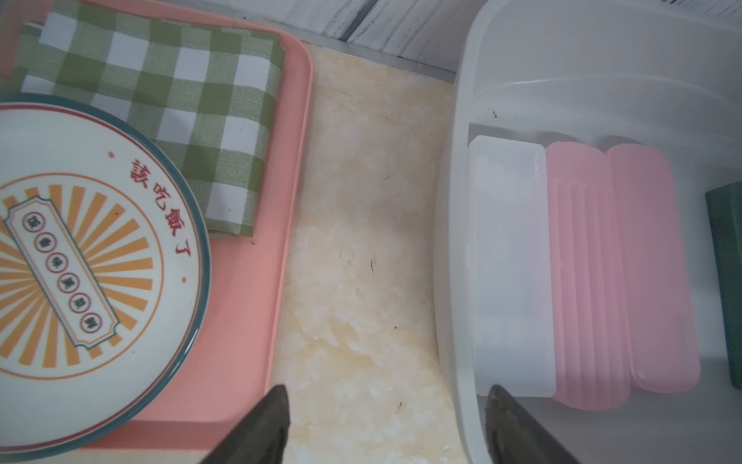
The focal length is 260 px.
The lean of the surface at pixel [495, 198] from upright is 87 deg.
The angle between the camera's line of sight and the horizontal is 76 deg.
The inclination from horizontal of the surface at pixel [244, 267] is 0 deg.
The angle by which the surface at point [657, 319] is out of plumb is 87 deg.
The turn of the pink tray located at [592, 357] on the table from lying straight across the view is 86 deg.
